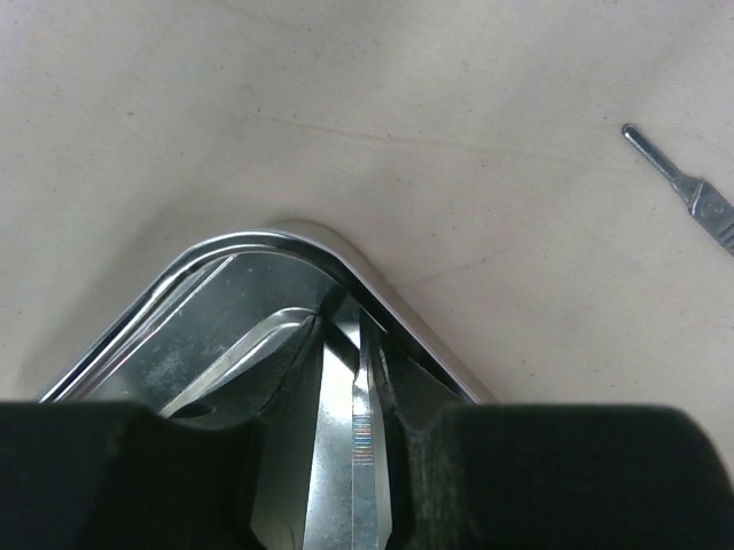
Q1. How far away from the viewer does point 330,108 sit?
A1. 13.0 cm

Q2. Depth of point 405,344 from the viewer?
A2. 13.4 cm

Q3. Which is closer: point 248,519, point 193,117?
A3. point 248,519

